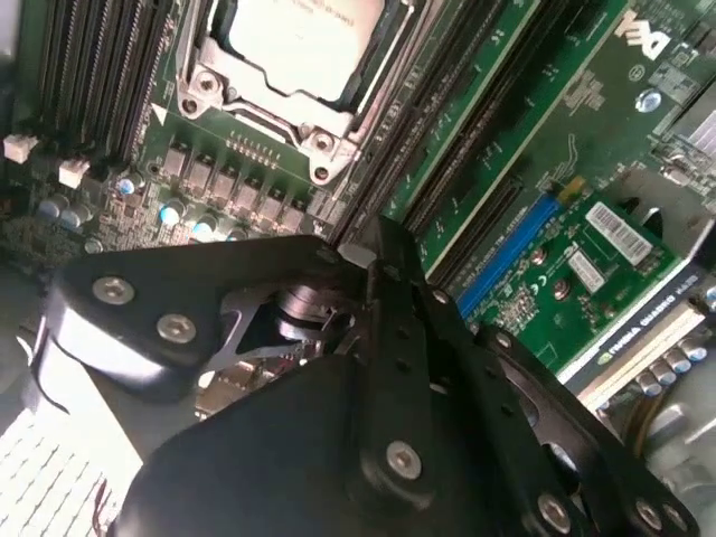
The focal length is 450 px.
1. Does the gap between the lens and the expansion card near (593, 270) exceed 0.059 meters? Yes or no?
Yes.
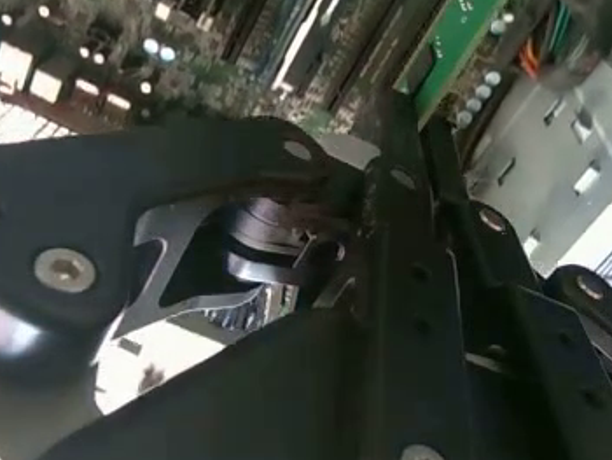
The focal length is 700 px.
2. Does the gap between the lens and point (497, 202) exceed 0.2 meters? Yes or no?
Yes.
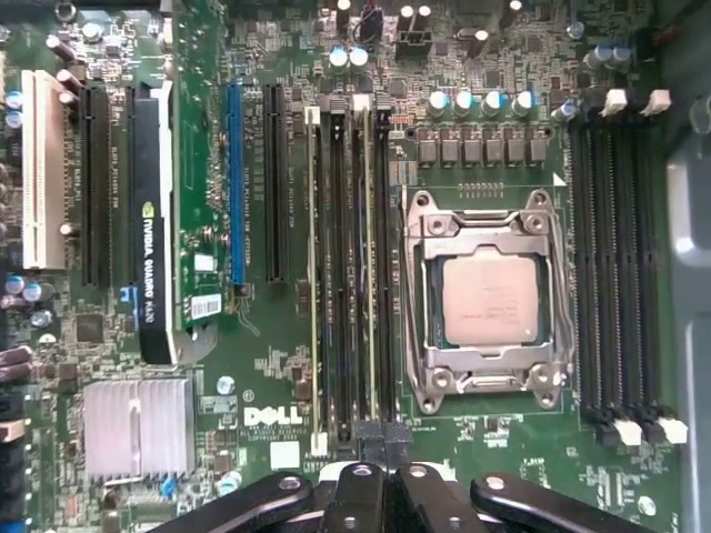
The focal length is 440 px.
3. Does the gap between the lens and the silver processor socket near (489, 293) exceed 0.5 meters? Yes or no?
No.
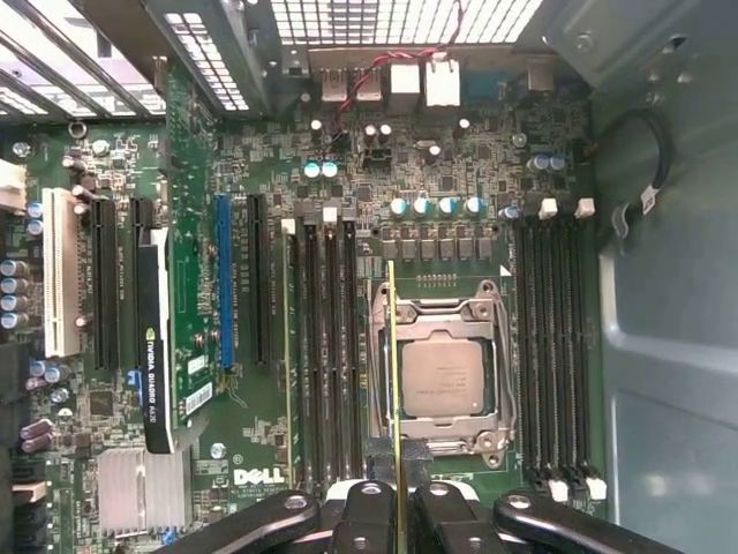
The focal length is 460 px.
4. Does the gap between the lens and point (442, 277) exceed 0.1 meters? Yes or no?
Yes.
